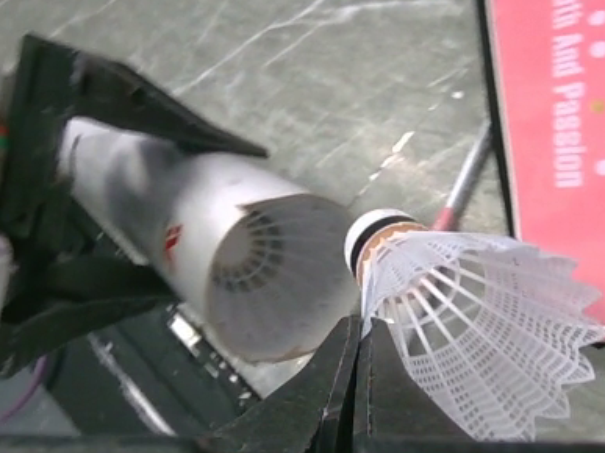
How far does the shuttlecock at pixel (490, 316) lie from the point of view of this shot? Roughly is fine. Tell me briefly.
17cm or so.
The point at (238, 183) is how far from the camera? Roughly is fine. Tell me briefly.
It's 23cm away.
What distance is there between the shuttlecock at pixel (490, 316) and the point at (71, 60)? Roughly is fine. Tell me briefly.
Just about 15cm.
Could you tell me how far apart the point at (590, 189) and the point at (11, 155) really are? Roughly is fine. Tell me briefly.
approx 29cm
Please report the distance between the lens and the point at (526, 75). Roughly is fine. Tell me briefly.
39cm from the camera.
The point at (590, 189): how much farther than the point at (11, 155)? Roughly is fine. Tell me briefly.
Around 14cm, I think.
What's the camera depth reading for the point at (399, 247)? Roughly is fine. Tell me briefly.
It's roughly 16cm from the lens.
